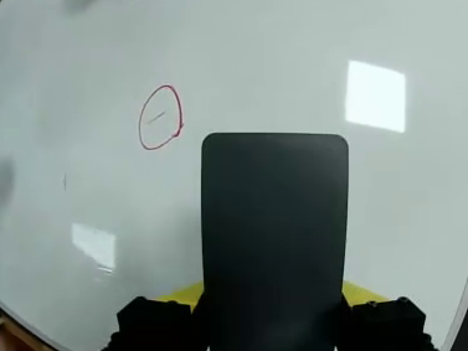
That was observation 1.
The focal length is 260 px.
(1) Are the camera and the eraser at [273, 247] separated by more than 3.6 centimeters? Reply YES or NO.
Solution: YES.
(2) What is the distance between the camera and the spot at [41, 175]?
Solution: 24.6 centimeters.
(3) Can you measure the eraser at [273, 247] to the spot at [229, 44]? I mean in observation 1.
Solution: 19.4 centimeters.
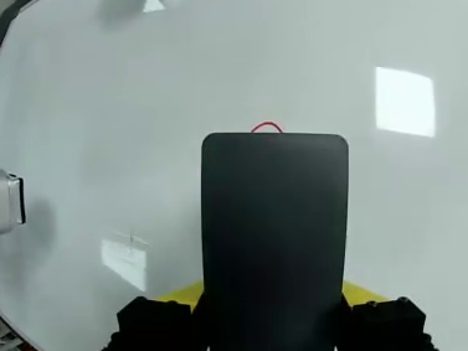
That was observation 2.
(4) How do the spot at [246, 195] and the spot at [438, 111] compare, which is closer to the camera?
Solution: The spot at [246, 195].
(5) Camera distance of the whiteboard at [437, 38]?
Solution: 15.3 centimeters.
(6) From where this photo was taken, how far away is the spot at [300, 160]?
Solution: 8.2 centimeters.
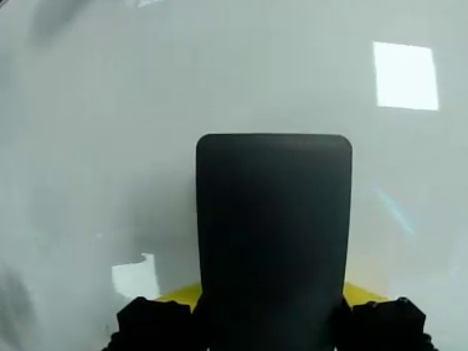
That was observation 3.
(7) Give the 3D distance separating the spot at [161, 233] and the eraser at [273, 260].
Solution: 6.5 centimeters.
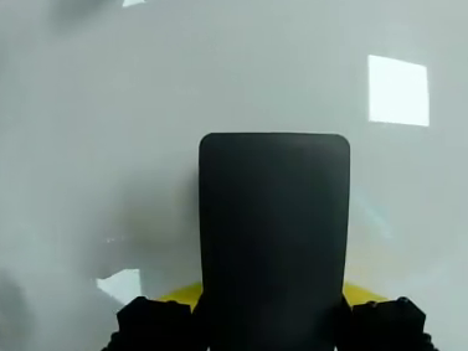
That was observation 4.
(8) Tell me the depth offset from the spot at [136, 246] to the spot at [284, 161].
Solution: -4.8 centimeters.
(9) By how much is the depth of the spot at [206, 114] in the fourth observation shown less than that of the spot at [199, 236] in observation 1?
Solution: 9.0 centimeters.
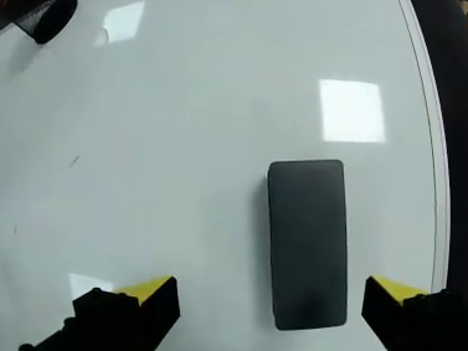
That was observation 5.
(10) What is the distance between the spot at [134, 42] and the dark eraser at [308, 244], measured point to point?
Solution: 24.5 centimeters.
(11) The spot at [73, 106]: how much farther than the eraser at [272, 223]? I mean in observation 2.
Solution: 15.2 centimeters.
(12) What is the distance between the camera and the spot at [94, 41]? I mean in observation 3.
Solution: 13.4 centimeters.
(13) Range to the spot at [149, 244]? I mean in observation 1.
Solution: 22.4 centimeters.
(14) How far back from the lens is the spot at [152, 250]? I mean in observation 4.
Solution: 13.2 centimeters.
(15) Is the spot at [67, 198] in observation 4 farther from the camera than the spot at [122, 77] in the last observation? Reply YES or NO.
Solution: NO.
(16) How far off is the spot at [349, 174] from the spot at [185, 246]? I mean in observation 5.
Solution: 13.9 centimeters.
